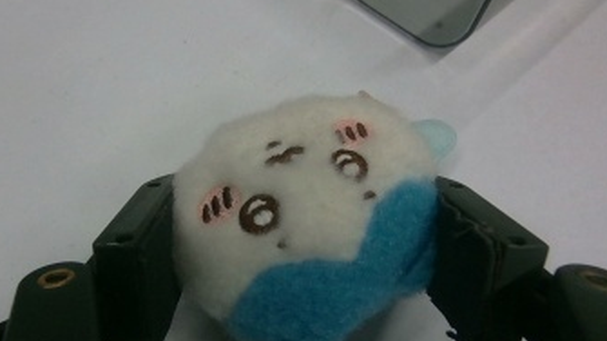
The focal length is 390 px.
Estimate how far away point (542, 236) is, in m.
0.114
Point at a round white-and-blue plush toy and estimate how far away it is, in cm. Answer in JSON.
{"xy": [307, 204], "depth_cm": 6.9}
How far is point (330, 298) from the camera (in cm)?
7.1
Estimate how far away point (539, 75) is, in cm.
14.1
